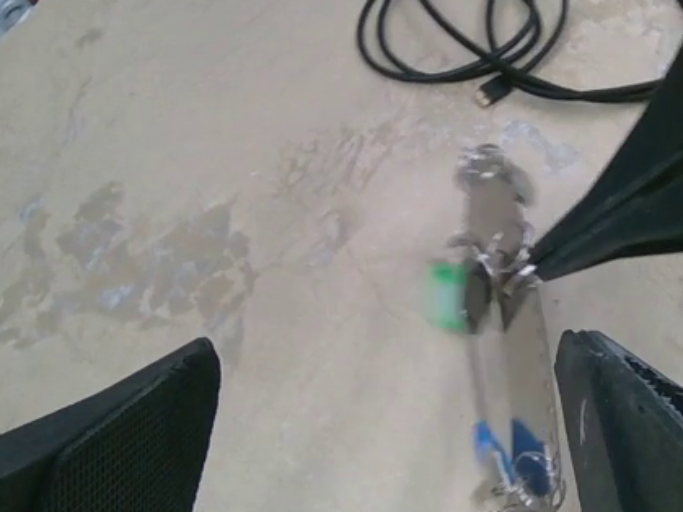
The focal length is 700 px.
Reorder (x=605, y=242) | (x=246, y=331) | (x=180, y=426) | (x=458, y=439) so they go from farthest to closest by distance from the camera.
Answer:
(x=246, y=331) > (x=458, y=439) > (x=605, y=242) > (x=180, y=426)

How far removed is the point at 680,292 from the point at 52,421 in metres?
0.39

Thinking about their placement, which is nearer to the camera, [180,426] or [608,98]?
[180,426]

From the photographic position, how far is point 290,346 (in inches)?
17.14

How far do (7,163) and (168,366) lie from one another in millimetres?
475

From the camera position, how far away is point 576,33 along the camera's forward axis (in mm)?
505

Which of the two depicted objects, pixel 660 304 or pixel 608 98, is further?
pixel 608 98

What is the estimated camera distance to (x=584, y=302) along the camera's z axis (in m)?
0.41

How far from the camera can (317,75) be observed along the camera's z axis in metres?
0.53

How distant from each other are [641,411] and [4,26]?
0.65 m

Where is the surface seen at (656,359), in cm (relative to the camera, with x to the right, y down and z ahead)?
(18.3, 6.1, 39.0)

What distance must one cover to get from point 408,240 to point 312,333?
85mm

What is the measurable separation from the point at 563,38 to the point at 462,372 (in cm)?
26.9

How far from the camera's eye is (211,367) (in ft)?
0.46

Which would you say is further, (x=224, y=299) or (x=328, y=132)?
(x=328, y=132)

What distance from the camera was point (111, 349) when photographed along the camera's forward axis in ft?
1.50

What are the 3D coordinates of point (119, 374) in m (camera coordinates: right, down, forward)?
(-0.132, 0.071, 0.449)

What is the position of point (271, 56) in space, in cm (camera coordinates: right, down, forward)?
(-5.2, -15.4, 54.7)

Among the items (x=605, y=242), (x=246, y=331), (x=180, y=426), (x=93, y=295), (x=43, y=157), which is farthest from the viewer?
(x=43, y=157)

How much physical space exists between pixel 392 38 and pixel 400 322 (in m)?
0.23

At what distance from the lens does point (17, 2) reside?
630 millimetres

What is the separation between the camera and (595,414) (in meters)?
0.12

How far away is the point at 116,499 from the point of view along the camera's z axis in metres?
0.10
